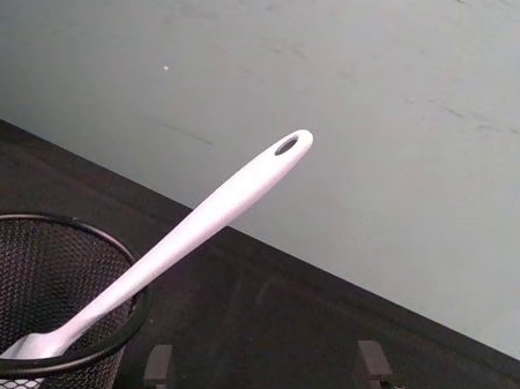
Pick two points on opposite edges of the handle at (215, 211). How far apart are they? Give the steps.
Physical size ≈ 13.6 cm
Edges: (57, 340), (311, 134)
Size in pixels = √((311 − 57)² + (340 − 134)²) = 327 px
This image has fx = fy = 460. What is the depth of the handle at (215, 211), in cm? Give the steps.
Distance from the camera = focal length × physical size ÷ size in pixels = 460 × 13.6 ÷ 327 = 19.1 cm
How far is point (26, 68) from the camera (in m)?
0.820
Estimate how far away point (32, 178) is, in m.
0.412
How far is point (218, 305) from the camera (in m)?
0.349
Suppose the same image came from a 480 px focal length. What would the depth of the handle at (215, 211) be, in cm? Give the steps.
Distance from the camera = focal length × physical size ÷ size in pixels = 480 × 13.6 ÷ 327 = 20.0 cm
